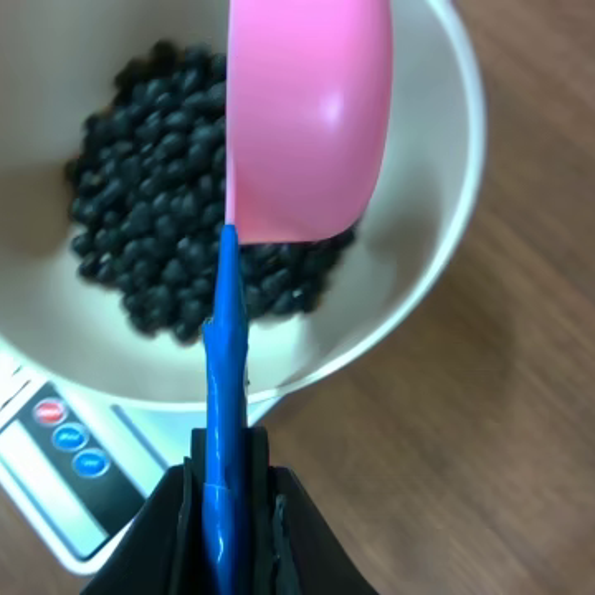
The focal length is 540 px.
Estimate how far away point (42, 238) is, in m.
0.209
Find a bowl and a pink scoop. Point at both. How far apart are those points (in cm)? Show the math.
Bowl: pixel (33, 57), depth ≈ 19.4 cm
Pink scoop: pixel (309, 47), depth ≈ 11.0 cm
Gap in the image plane ≈ 9.5 cm
Depth gap = 19.4 - 11.0 = 8.4 cm
Straight-line distance = √(gap in the image plane² + depth gap²) = √(9.5² + 8.4²) = 12.7 cm
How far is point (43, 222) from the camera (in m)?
0.211
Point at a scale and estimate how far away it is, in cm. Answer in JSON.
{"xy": [78, 453], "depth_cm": 22.5}
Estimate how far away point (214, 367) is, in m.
0.091
